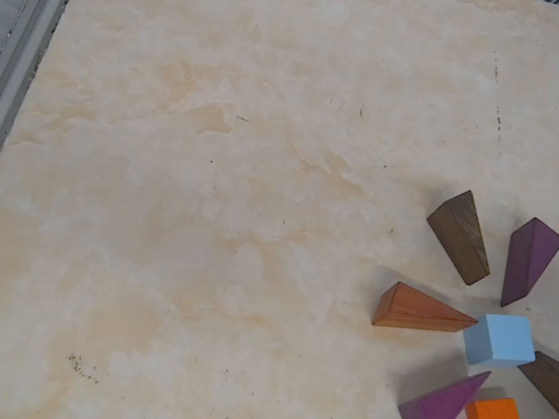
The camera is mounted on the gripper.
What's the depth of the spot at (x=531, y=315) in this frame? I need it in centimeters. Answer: around 38 cm
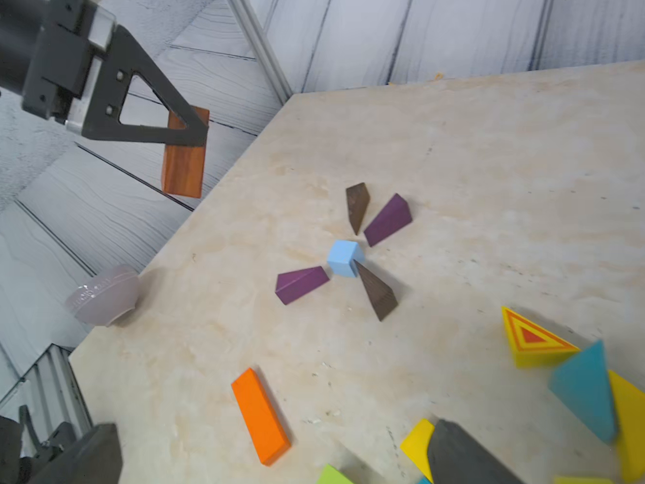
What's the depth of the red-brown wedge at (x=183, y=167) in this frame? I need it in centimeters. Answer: around 22 cm
